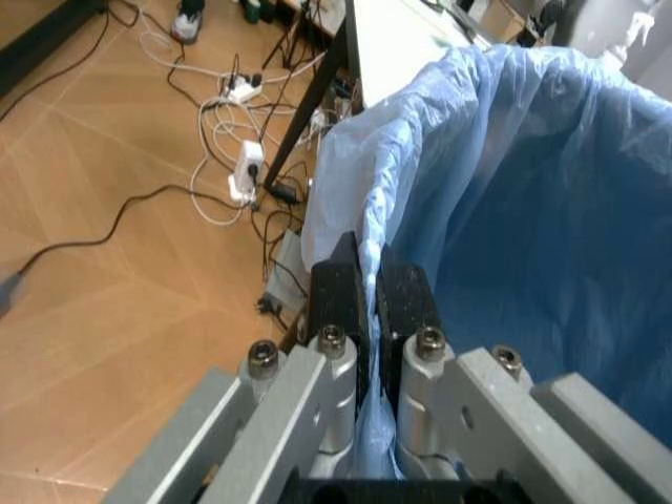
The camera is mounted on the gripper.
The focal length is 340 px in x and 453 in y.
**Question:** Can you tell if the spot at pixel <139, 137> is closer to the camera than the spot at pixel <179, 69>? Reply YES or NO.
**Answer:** YES

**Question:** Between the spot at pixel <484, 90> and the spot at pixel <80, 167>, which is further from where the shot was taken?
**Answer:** the spot at pixel <80, 167>

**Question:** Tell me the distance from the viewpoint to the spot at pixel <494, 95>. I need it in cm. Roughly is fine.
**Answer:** 19 centimetres

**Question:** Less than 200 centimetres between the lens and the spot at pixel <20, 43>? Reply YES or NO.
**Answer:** YES

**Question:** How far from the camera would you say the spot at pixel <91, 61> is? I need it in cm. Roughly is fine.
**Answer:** 126 centimetres

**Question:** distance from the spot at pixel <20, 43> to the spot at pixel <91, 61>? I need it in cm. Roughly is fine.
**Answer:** 23 centimetres

